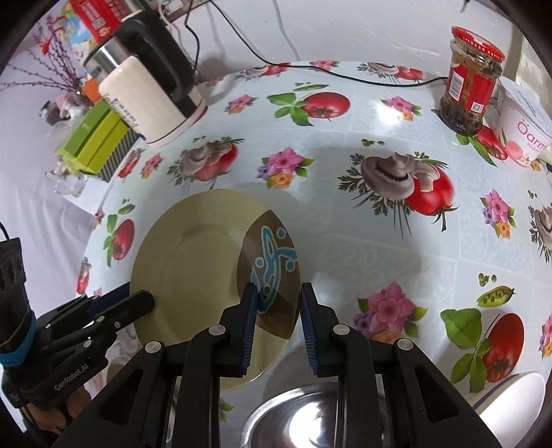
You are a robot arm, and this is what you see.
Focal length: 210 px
How much more distant from the viewpoint is point (416, 87) than point (383, 191), in metres? Tell me briefly. Answer: About 0.036m.
How much further from the lens than point (412, 294) is point (421, 143), in metres? Tell me briefly. Answer: Around 0.042m, I think.
how much further is point (131, 124) than point (322, 321) from the cam
Measure in metres. Tell me briefly. Answer: 0.187m, approximately.
